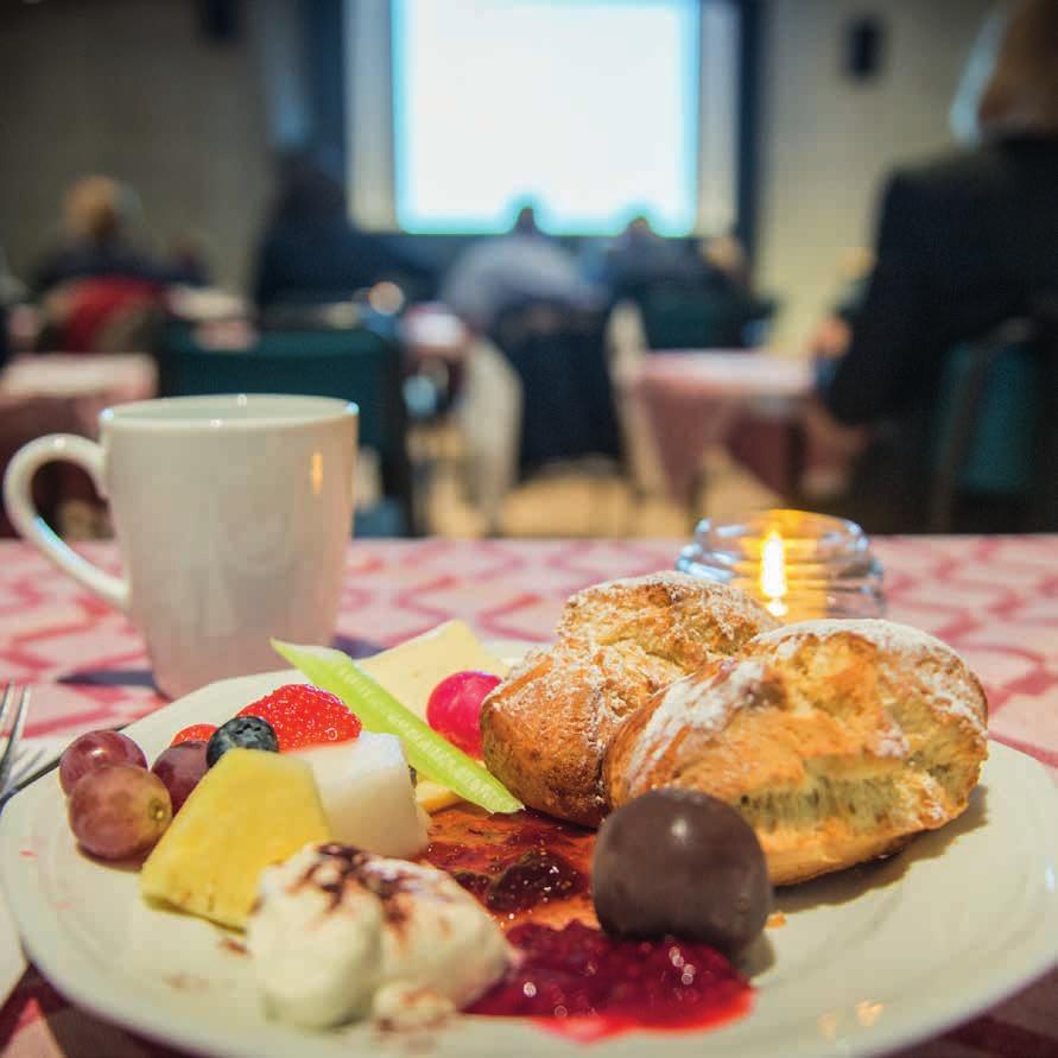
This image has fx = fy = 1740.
What distance is the scone at 818,741 from the camera at? -> 14.1 inches
Longest side of the scone at 818,741 — how long? -> 3.1 inches
Please compute the straight-line distance between the scone at 818,741 and the pineapple chunk at 233,835. -> 4.8 inches
